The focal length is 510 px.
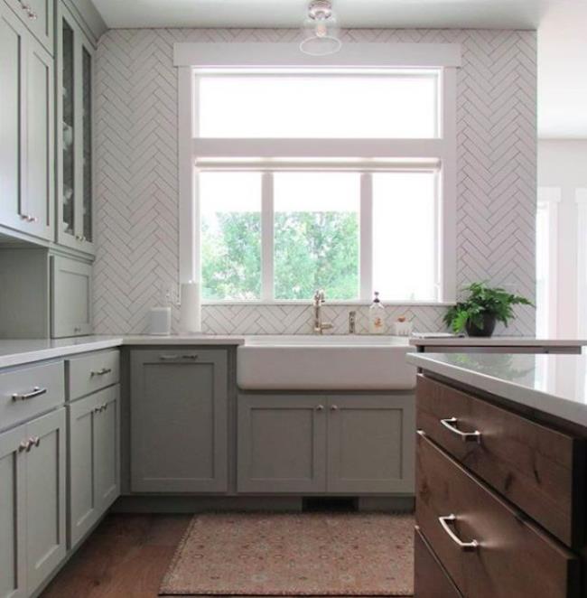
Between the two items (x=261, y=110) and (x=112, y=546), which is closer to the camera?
(x=112, y=546)

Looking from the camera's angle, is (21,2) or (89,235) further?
(89,235)

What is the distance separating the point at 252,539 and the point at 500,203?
235 cm

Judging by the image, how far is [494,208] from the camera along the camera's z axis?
3.09 m

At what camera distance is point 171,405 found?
2.53 m

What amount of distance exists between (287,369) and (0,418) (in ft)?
4.30

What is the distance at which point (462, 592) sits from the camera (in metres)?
0.94

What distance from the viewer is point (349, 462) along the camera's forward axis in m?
2.54

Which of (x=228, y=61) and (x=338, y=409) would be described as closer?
(x=338, y=409)

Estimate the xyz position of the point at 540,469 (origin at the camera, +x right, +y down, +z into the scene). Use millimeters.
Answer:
(329, 227, 676)

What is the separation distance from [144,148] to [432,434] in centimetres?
257

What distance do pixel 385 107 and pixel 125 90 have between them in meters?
1.60

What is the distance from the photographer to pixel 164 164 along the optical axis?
3.07m

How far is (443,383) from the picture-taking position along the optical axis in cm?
111

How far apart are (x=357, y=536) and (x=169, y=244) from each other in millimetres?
1916

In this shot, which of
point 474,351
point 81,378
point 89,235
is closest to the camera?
point 81,378

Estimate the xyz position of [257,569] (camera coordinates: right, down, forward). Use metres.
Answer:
(-0.14, 1.08, 2.02)

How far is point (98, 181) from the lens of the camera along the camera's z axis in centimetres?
306

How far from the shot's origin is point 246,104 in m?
3.18

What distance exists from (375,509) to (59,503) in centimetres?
156

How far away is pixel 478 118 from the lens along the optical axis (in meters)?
3.10

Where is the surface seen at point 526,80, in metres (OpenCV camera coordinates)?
(1.43, -1.33, 3.10)

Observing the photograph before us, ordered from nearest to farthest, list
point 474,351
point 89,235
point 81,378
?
point 81,378 < point 474,351 < point 89,235
